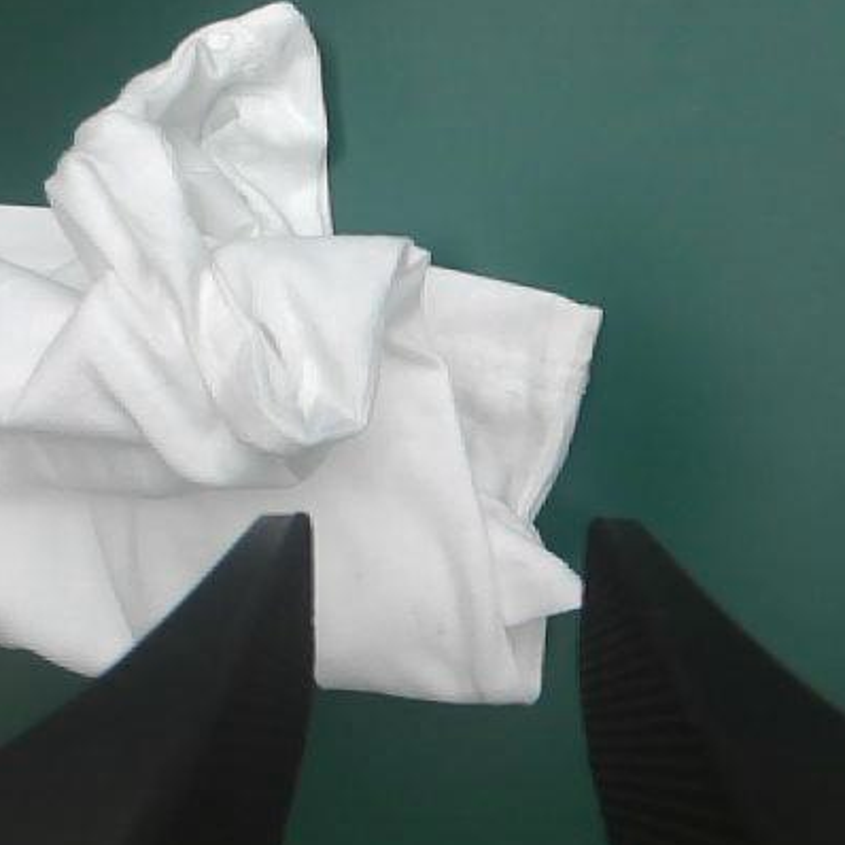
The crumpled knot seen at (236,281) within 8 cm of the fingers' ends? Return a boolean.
false
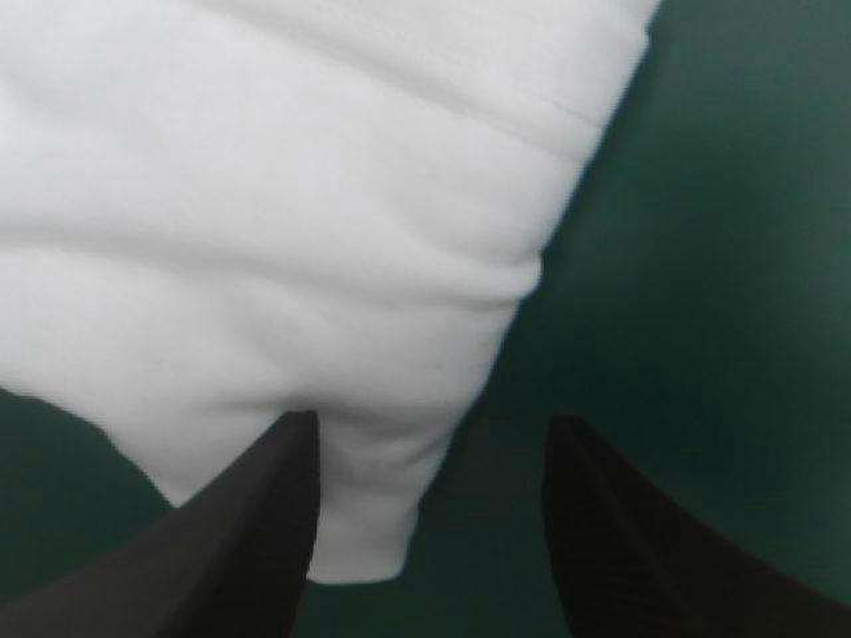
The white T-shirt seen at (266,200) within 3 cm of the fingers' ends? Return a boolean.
false
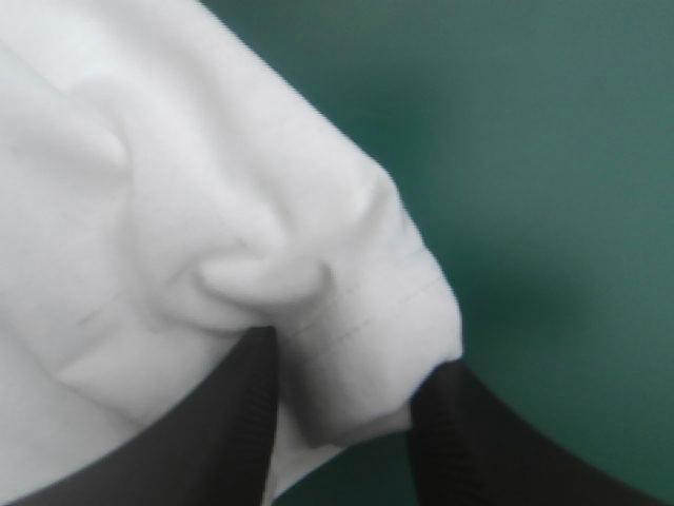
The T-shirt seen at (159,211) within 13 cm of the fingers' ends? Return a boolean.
true
